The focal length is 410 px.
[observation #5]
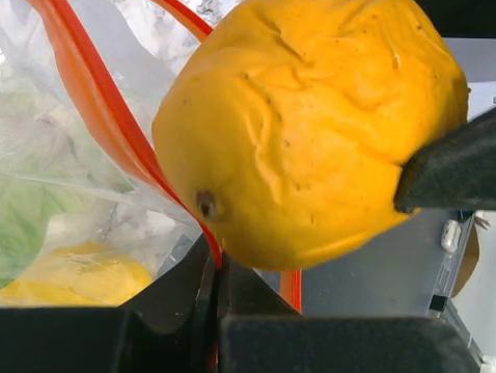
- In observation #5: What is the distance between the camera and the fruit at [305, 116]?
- ~6.9 cm
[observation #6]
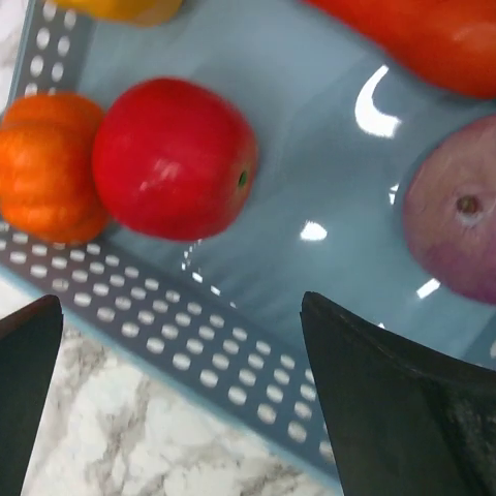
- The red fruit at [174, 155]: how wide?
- ~7.5 cm
